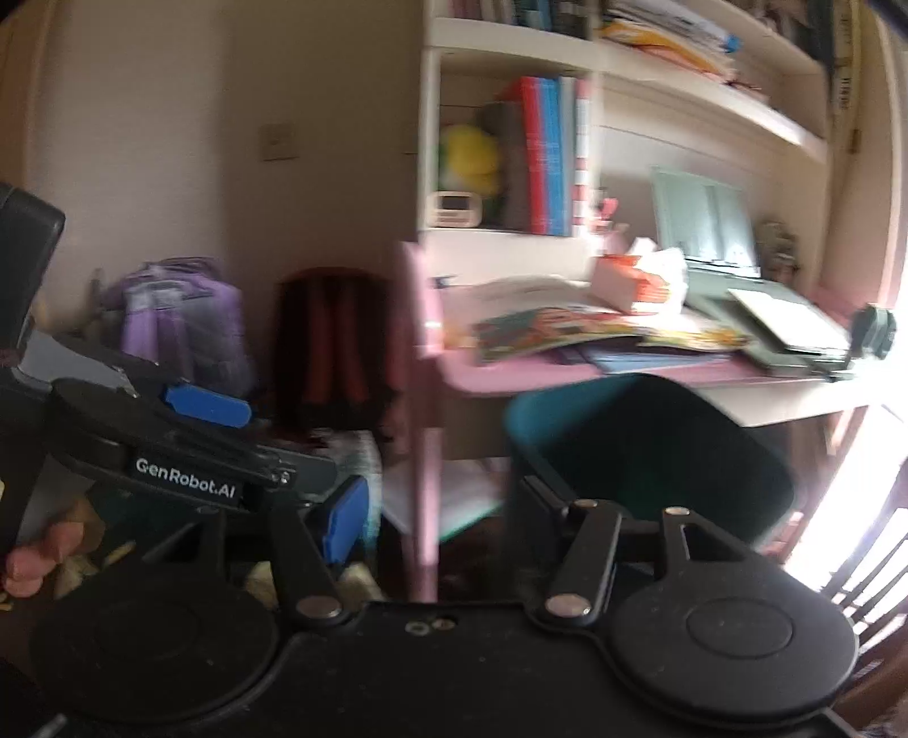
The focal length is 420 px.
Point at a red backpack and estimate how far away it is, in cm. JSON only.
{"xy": [335, 347], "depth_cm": 85.9}
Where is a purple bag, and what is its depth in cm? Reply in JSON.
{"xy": [176, 324], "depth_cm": 65.7}
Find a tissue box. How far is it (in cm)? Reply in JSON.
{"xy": [630, 279], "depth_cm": 50.2}
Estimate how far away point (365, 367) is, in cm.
87.6
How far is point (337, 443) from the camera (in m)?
0.90
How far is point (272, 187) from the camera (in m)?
0.78
